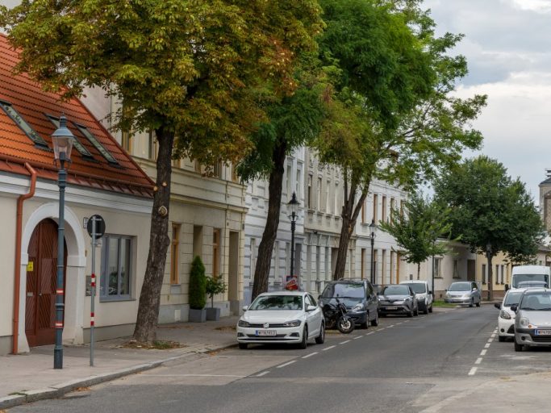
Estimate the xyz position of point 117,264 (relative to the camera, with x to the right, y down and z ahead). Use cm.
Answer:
(-431, 157, 2869)

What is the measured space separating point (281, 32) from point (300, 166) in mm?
29215

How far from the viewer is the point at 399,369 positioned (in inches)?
817

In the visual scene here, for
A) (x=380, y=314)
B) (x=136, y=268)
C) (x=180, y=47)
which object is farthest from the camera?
(x=380, y=314)

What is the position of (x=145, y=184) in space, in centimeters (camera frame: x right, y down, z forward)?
(-366, -63, 2962)

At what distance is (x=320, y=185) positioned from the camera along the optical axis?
195 ft

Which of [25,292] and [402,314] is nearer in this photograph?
[25,292]

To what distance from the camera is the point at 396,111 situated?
36.3 m

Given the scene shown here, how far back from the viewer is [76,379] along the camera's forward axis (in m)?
17.6

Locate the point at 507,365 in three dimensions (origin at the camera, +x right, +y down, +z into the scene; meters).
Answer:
(4.87, 3.34, 22.06)

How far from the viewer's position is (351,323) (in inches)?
1332

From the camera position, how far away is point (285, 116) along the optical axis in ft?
96.0

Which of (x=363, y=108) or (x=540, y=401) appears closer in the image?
(x=540, y=401)

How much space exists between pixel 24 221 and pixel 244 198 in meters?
20.7

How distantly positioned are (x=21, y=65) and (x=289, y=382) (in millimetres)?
10921

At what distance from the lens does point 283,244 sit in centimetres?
5025

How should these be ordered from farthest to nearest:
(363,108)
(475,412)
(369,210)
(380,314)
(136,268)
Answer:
1. (369,210)
2. (380,314)
3. (363,108)
4. (136,268)
5. (475,412)

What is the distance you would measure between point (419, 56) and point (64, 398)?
86.1 feet

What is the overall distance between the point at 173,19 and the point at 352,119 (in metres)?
10.5

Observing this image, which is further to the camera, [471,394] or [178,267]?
[178,267]

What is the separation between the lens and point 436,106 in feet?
165

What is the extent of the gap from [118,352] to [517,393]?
10.4 m

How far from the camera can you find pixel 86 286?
2623 centimetres
